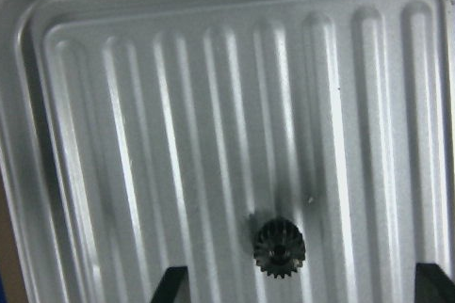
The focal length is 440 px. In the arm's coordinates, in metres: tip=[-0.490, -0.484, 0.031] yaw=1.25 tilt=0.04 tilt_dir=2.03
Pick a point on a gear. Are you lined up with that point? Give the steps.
Gear: at (279, 246)
Going straight down, the gripper lands at: (295, 260)
Gap right in the picture ≈ -0.007 m
Gap up in the picture ≈ 0.005 m
Picture right, in the arm's axes = (cos(yaw), sin(yaw)) = (cos(1.25), sin(1.25)) = (0.315, 0.949)
Picture up, in the arm's axes = (-sin(yaw), cos(yaw)) = (-0.949, 0.315)
Move = gap right × picture right + gap up × picture up = -0.007 × (0.315, 0.949) + 0.005 × (-0.949, 0.315) = (-0.007, -0.005) m
New position = tip + move = (-0.490, -0.484) + (-0.007, -0.005) = (-0.497, -0.489) m
Length of the move = √((-0.007)² + (-0.005)²) = 0.009 m
Lined up (within 0.02 m)? 0.009 < 0.02, so yes
